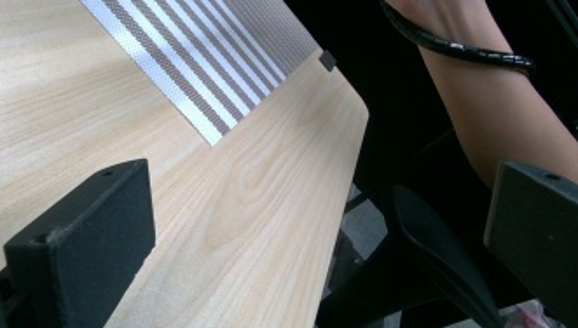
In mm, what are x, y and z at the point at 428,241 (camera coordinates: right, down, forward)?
(149, 83, 409)

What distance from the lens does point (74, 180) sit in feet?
0.45

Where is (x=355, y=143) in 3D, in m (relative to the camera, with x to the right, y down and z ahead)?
(0.066, -0.020, 0.377)

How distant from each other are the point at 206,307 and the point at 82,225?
0.10m

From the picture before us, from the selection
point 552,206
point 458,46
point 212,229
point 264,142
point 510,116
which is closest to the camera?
point 552,206

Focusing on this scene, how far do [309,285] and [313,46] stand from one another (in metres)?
0.32

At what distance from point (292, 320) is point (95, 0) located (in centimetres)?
19.3

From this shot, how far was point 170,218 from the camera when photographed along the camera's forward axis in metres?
0.16

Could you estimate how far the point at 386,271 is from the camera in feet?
1.41

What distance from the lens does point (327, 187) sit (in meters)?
0.28

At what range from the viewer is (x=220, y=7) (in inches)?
12.17

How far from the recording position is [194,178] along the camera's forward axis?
185mm

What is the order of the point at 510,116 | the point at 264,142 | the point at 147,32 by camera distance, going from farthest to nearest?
the point at 510,116
the point at 264,142
the point at 147,32

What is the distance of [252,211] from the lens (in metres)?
0.20

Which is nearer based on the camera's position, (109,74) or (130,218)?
(130,218)

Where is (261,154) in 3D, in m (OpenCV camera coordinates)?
(-0.018, -0.006, 0.240)

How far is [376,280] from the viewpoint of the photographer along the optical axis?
1.440 feet

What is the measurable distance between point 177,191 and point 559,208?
14.4 cm

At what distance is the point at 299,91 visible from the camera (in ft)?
1.12

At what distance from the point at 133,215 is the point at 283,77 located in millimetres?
268

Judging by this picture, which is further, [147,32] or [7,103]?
[147,32]

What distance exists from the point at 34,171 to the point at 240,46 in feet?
0.66

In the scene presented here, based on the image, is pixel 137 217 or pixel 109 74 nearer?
pixel 137 217
